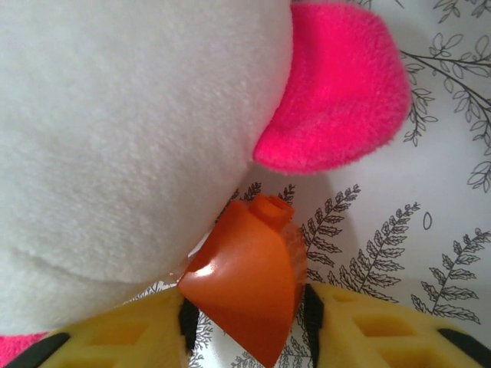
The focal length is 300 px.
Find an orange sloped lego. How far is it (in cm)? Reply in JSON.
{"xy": [246, 276], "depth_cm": 7.5}
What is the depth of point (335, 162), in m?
0.06
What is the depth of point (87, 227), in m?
0.05
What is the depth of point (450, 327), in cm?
6.3
